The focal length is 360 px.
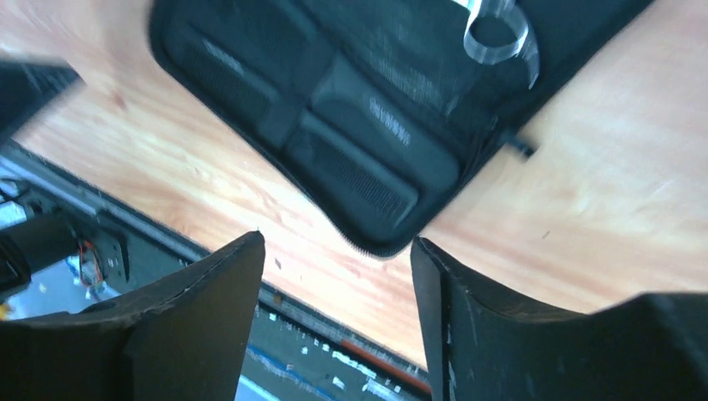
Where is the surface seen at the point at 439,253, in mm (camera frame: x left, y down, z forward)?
(-29, 18, 115)

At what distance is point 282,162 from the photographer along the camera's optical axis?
24.2cm

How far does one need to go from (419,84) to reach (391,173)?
0.051 metres

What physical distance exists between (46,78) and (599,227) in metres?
0.295

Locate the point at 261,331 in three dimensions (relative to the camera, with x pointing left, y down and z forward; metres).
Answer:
(0.089, 0.133, 0.358)

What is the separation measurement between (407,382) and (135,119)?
328mm

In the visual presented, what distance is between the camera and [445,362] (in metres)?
0.093

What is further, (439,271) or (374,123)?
(374,123)

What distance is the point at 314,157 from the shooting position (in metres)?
0.229

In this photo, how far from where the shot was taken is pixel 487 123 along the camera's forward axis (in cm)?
18.0

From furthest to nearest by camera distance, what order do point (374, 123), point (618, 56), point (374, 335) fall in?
1. point (374, 335)
2. point (374, 123)
3. point (618, 56)

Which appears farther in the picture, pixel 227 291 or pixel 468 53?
pixel 468 53

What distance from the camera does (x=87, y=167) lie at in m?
0.387

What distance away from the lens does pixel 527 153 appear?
0.606 feet

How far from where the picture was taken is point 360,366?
310 millimetres

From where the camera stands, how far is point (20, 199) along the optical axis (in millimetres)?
471

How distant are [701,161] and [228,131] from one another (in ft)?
0.908

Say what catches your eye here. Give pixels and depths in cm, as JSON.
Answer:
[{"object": "comb", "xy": [361, 180], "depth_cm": 22.0}]
